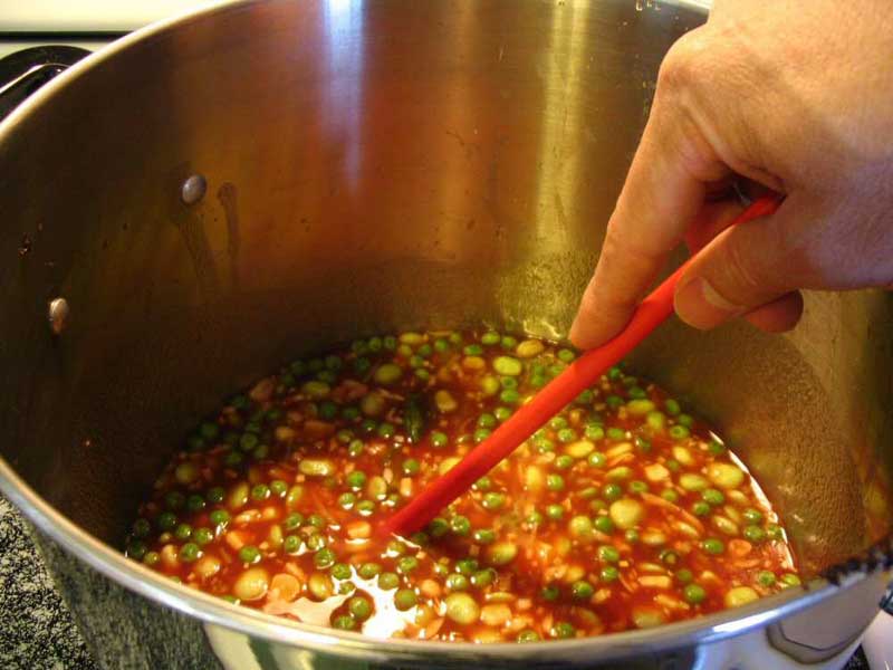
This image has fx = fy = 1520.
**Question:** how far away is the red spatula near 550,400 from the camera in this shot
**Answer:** Depth: 0.500 m.

